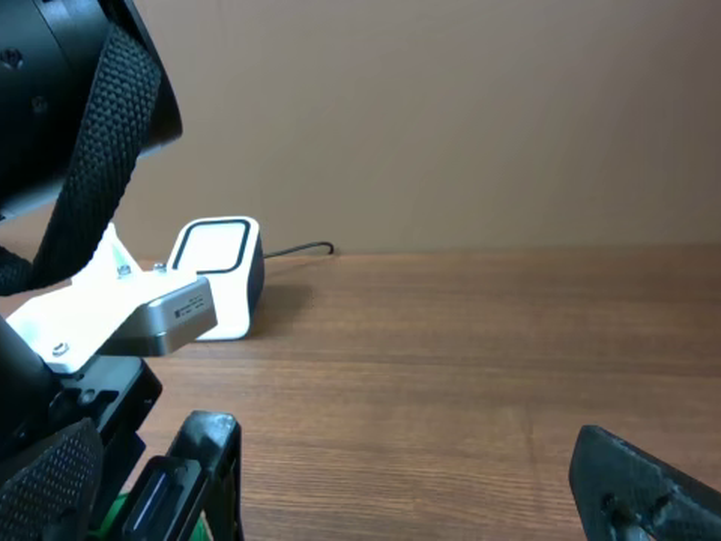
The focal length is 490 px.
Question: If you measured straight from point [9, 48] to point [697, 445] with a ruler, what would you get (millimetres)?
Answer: about 405 mm

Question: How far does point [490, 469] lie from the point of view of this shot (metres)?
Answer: about 0.319 m

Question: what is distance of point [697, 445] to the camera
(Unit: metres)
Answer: about 0.327 m

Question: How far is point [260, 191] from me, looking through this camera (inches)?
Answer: about 24.6 in

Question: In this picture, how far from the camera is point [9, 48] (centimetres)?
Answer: about 9.0 cm

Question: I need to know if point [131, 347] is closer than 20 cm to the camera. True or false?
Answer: true

